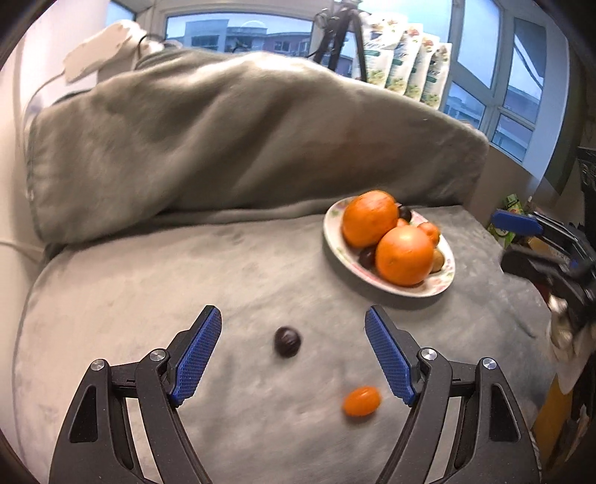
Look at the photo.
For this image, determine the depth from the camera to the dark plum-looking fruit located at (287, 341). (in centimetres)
roughly 16.6 cm
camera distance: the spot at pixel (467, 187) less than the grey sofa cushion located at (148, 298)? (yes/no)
no
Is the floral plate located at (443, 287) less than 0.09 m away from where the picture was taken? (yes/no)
no
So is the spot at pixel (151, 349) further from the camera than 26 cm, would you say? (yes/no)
no
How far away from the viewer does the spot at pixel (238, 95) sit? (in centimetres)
roughly 19.2 cm
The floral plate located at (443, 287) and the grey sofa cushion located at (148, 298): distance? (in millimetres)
roughly 308 mm
